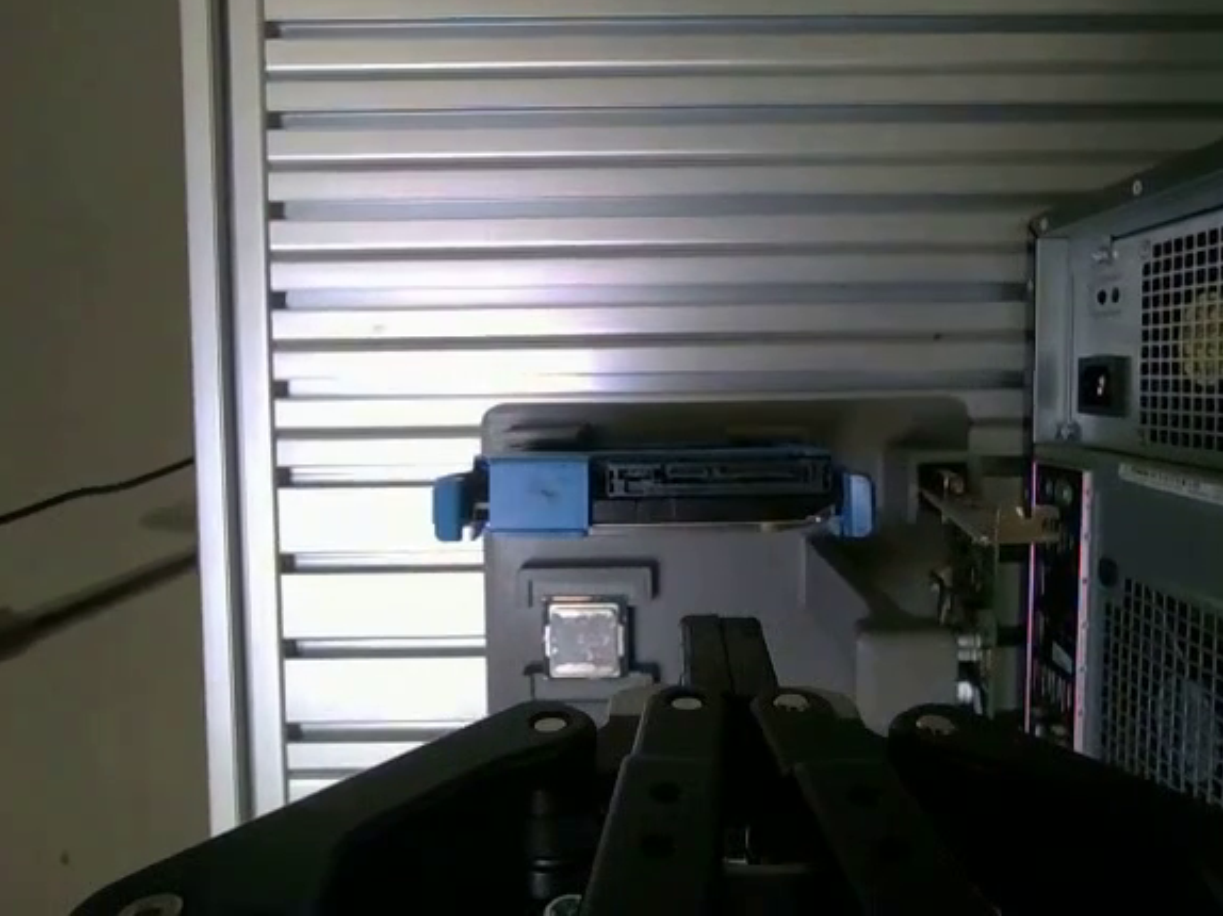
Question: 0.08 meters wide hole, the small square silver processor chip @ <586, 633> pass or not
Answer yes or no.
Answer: Yes.

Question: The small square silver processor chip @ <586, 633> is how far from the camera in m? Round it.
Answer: 0.36

